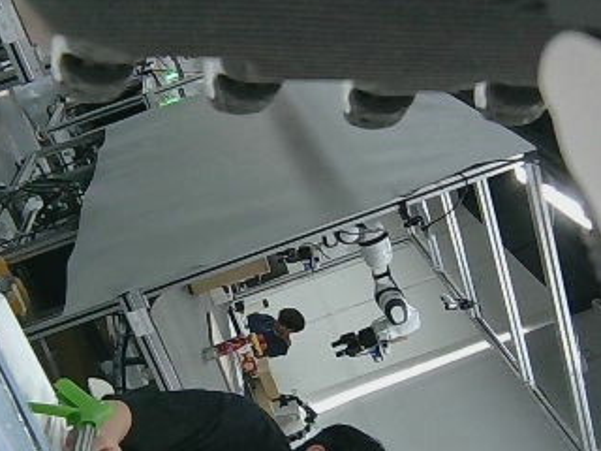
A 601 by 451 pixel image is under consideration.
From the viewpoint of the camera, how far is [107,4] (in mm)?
89

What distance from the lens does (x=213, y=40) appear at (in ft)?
0.303

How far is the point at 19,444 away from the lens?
2.796ft

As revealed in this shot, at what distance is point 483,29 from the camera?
89 millimetres

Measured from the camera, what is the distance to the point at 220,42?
0.093 meters

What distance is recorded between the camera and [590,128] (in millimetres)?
83

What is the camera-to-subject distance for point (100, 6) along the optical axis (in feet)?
0.293
